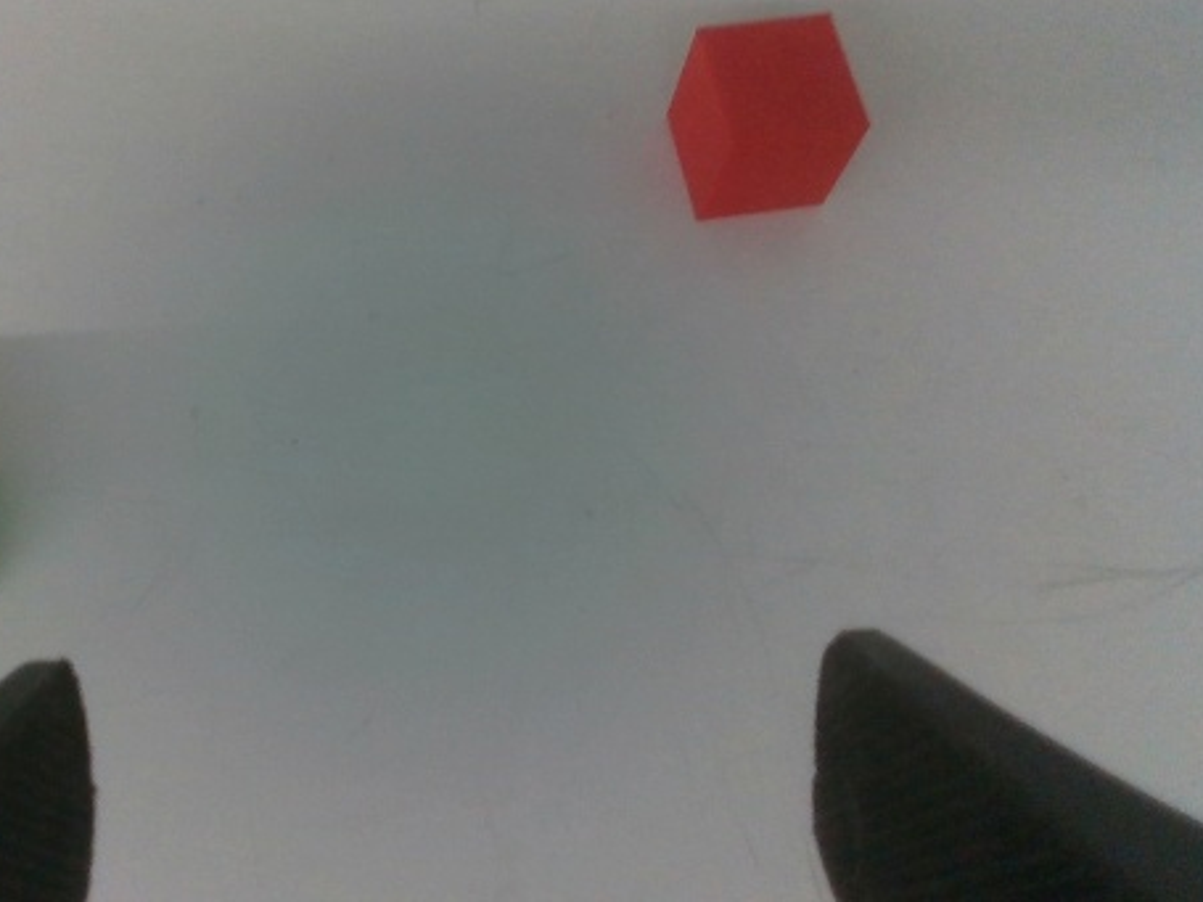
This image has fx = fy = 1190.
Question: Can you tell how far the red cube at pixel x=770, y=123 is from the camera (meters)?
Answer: About 0.414 m

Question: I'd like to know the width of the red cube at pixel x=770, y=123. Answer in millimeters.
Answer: About 72 mm

